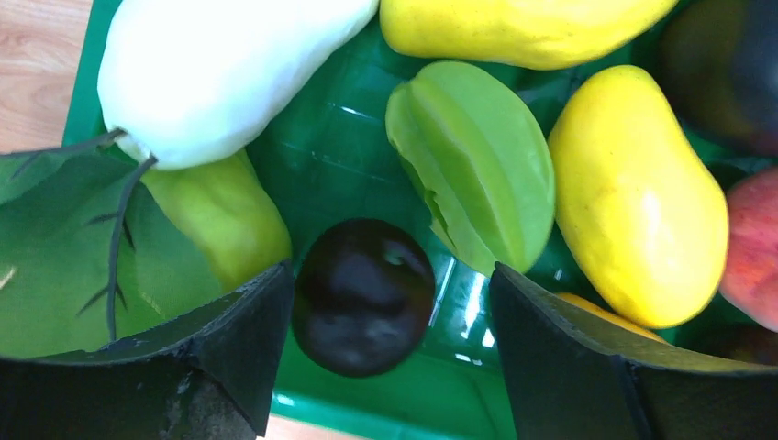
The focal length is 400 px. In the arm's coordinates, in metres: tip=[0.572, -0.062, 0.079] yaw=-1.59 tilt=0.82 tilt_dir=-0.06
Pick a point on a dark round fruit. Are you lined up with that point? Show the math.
Dark round fruit: pixel (362, 293)
Going straight down, the gripper lands at: (392, 270)
Gap right in the picture ≈ -0.011 m
Gap up in the picture ≈ -0.006 m
Picture right, in the arm's axes = (cos(yaw), sin(yaw)) = (cos(-1.59), sin(-1.59)) = (-0.019, -1.000)
Picture up, in the arm's axes = (-sin(yaw), cos(yaw)) = (1.000, -0.019)
Move = gap right * picture right + gap up * picture up = -0.011 * (-0.019, -1.000) + (-0.006) * (1.000, -0.019) = (-0.006, 0.011) m
New position = tip + move = (0.572, -0.062) + (-0.006, 0.011) = (0.566, -0.051) m
Distance to move = sqrt((-0.006)^2 + 0.011^2) = 0.013 m
Lined up (within 0.02 m)? 0.013 < 0.02, so yes
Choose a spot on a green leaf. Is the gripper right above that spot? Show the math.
Green leaf: pixel (55, 248)
Going straight down, the gripper lands at: (392, 270)
Gap right in the picture ≈ -0.090 m
Gap up in the picture ≈ 0.013 m
Picture right, in the arm's axes = (cos(yaw), sin(yaw)) = (cos(-1.59), sin(-1.59)) = (-0.019, -1.000)
Picture up, in the arm's axes = (-sin(yaw), cos(yaw)) = (1.000, -0.019)
Move = gap right * picture right + gap up * picture up = -0.090 * (-0.019, -1.000) + 0.013 * (1.000, -0.019) = (0.015, 0.090) m
New position = tip + move = (0.572, -0.062) + (0.015, 0.090) = (0.587, 0.028) m
Distance to move = sqrt(0.015^2 + 0.090^2) = 0.091 m
Lined up (within 0.02 m)? 0.091 >= 0.02, so no
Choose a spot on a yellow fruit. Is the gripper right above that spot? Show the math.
Yellow fruit: pixel (633, 192)
Going straight down, the gripper lands at: (392, 270)
Gap right in the picture ≈ 0.093 m
Gap up in the picture ≈ 0.031 m
Picture right, in the arm's axes = (cos(yaw), sin(yaw)) = (cos(-1.59), sin(-1.59)) = (-0.019, -1.000)
Picture up, in the arm's axes = (-sin(yaw), cos(yaw)) = (1.000, -0.019)
Move = gap right * picture right + gap up * picture up = 0.093 * (-0.019, -1.000) + 0.031 * (1.000, -0.019) = (0.029, -0.094) m
New position = tip + move = (0.572, -0.062) + (0.029, -0.094) = (0.601, -0.156) m
Distance to move = sqrt(0.029^2 + (-0.094)^2) = 0.098 m
Lined up (within 0.02 m)? 0.098 >= 0.02, so no
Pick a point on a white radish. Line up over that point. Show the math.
White radish: pixel (219, 64)
Going straight down, the gripper lands at: (392, 270)
Gap right in the picture ≈ -0.052 m
Gap up in the picture ≈ 0.066 m
Picture right, in the arm's axes = (cos(yaw), sin(yaw)) = (cos(-1.59), sin(-1.59)) = (-0.019, -1.000)
Picture up, in the arm's axes = (-sin(yaw), cos(yaw)) = (1.000, -0.019)
Move = gap right * picture right + gap up * picture up = -0.052 * (-0.019, -1.000) + 0.066 * (1.000, -0.019) = (0.067, 0.051) m
New position = tip + move = (0.572, -0.062) + (0.067, 0.051) = (0.639, -0.011) m
Distance to move = sqrt(0.067^2 + 0.051^2) = 0.084 m
Lined up already (within 0.02 m)? 0.084 >= 0.02, so no
